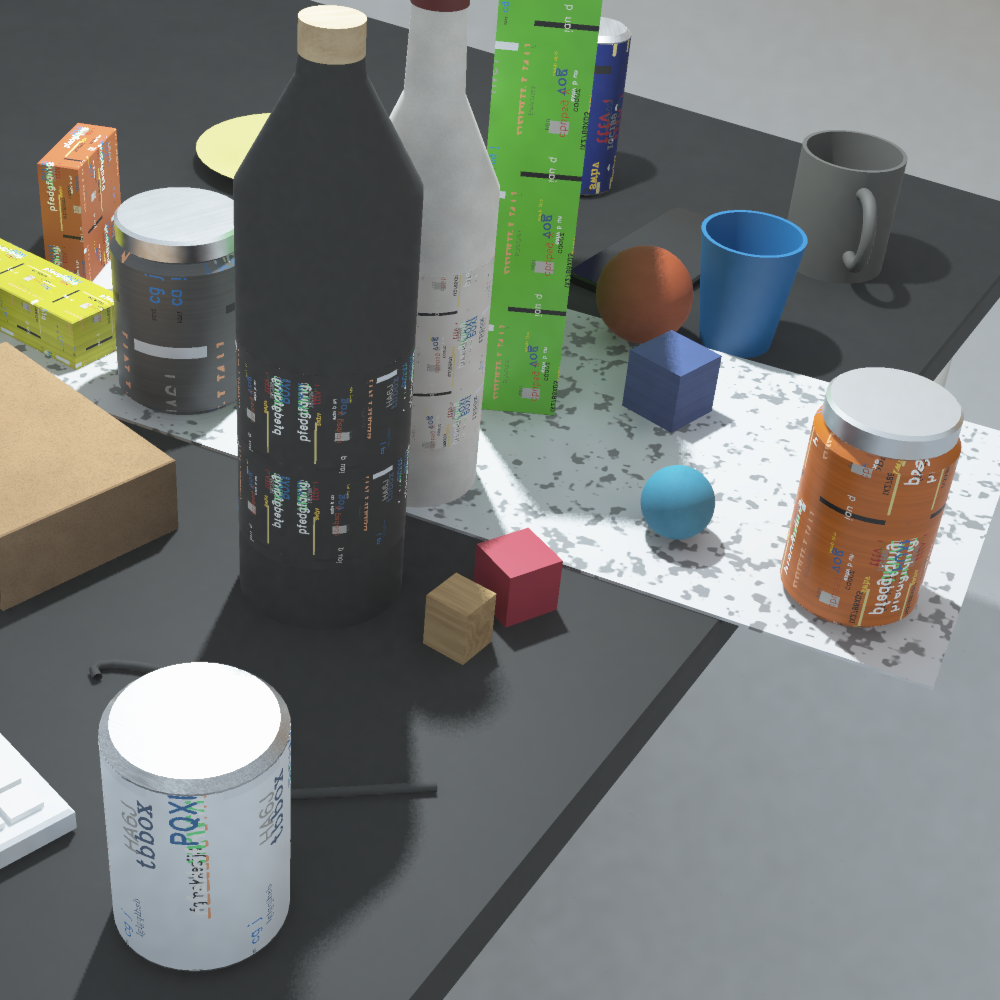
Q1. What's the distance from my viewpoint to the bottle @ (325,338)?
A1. 75.0 centimetres.

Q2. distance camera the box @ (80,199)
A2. 108.5 centimetres.

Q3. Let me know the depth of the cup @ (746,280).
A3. 107.9 centimetres.

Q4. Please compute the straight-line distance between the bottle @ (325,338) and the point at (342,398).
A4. 3.4 centimetres.

